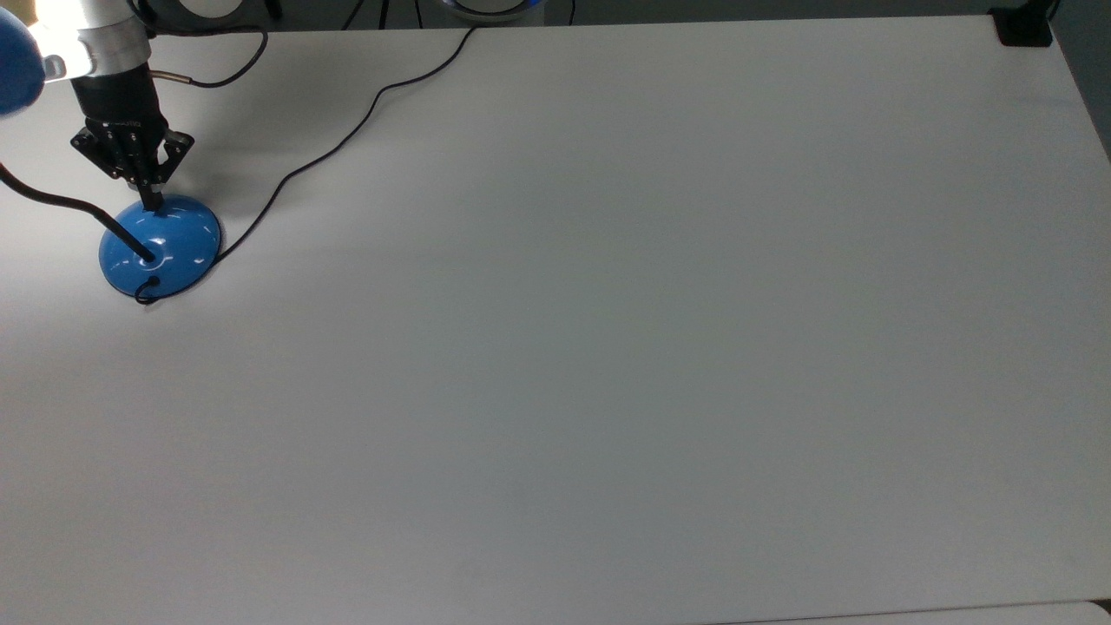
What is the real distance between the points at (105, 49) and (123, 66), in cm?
2.3
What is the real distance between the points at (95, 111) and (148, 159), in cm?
8.4
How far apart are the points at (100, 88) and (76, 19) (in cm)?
7.1
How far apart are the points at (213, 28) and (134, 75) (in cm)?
13.3
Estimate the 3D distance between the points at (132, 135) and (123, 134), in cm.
1.6
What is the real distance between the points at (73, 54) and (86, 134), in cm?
13.4
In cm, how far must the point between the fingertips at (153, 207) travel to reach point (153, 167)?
5.2
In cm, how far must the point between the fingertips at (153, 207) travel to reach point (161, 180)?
5.7
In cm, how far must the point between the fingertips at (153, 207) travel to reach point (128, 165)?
6.7
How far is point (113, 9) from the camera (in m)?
0.72
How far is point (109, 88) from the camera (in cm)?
76.4
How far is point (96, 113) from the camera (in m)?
0.78
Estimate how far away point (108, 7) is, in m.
0.72
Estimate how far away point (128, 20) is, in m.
0.74
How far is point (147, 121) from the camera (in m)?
0.81
